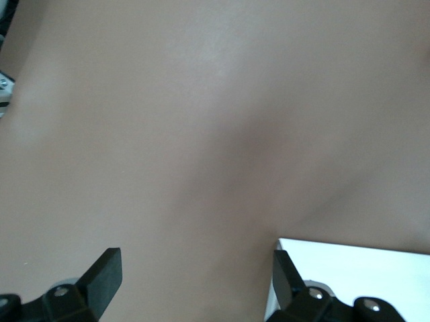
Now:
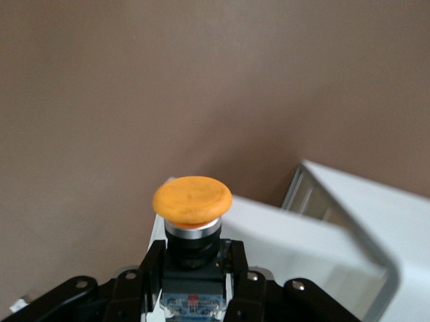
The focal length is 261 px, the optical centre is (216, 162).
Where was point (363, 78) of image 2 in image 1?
[315, 168]
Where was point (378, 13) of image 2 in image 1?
[314, 121]
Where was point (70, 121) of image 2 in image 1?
[86, 240]
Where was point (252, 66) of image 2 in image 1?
[222, 176]
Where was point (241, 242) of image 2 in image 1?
on the gripper
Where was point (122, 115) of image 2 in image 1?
[127, 229]
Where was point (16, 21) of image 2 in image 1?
[32, 177]
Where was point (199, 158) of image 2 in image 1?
[195, 250]
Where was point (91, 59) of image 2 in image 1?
[94, 193]
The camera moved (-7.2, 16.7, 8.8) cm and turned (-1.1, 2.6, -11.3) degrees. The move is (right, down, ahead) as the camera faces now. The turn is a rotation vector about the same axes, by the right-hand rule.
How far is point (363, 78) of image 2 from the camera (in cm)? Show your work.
In image 1: (315, 168)
Lens distortion: small
With the camera's turn undone = (315, 168) rotated by (1.1, -2.6, 11.3) degrees = (299, 181)
Shift in y = 181 - 78 = 103 px
Pixels from centre = 181 - 162 = 19 px
Depth = (focal length * move down - pixels from centre * move ahead) / shift = (261 * 16.7 - 19 * 8.8) / 103 = (4358.7 - 167.2) / 103 = 4191.5 / 103 = 40.7 cm
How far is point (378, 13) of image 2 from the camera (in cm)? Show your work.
In image 1: (314, 121)
Lens distortion: small
With the camera's turn undone = (314, 121) rotated by (1.1, -2.6, 11.3) degrees = (307, 135)
Shift in y = 135 - 13 = 122 px
Pixels from centre = 135 - 162 = -27 px
Depth = (focal length * move down - pixels from centre * move ahead) / shift = (261 * 16.7 - (-27) * 8.8) / 122 = (4358.7 - (-237.6)) / 122 = 4596.3 / 122 = 37.7 cm
